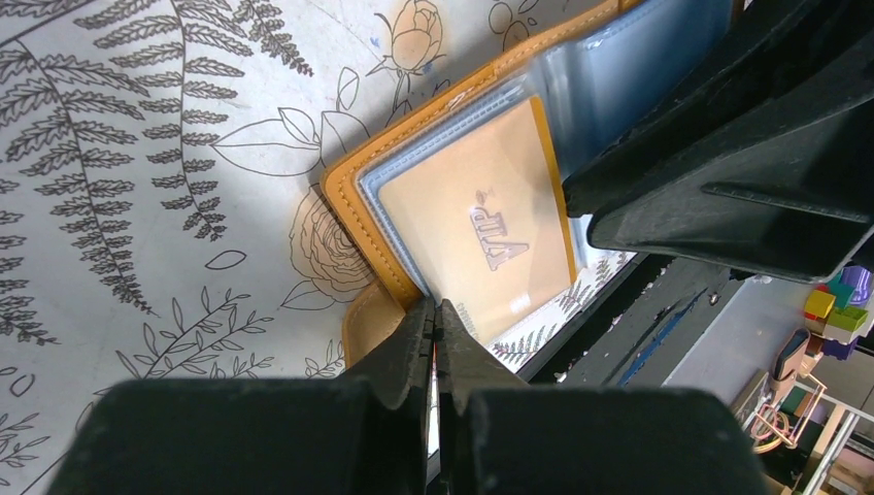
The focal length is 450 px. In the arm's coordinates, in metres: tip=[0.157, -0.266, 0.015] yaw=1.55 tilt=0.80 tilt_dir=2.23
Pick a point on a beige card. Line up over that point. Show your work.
Beige card: pixel (474, 203)
Where the gripper would land: (420, 300)
Error right in the picture ≈ 0.012 m
Error up in the picture ≈ 0.035 m
Picture right, in the arm's axes = (cos(yaw), sin(yaw)) = (cos(1.55), sin(1.55)) = (0.021, 1.000)
Picture up, in the arm's axes = (-sin(yaw), cos(yaw)) = (-1.000, 0.021)
Move = error right × picture right + error up × picture up = 0.012 × (0.021, 1.000) + 0.035 × (-1.000, 0.021) = (-0.035, 0.013) m
Goal = tip + move = (0.157, -0.266) + (-0.035, 0.013) = (0.122, -0.253) m
Distance to move = √((-0.035)² + 0.013²) = 0.037 m
Already lined up (within 0.02 m)? 0.037 ≥ 0.02, so no
